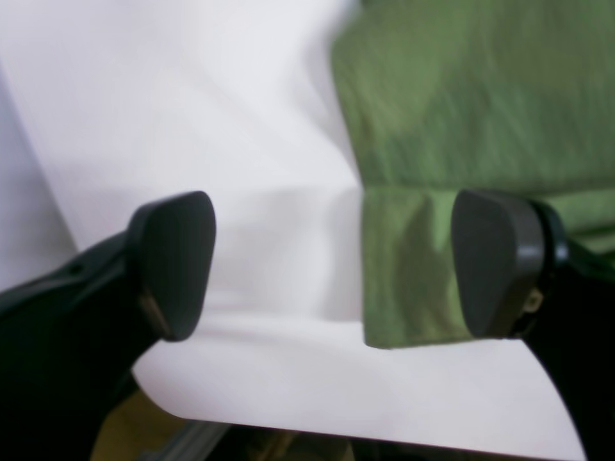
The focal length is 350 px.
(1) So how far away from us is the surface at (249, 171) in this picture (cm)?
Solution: Estimated at 23.0 centimeters.
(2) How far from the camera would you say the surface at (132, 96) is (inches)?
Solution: That's 10.2 inches.
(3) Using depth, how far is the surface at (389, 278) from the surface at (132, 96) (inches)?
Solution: They're about 8.6 inches apart.
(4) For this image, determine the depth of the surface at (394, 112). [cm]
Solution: Close to 17.1 centimeters.
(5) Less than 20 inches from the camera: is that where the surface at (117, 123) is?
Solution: Yes
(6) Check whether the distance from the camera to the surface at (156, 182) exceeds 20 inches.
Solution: No
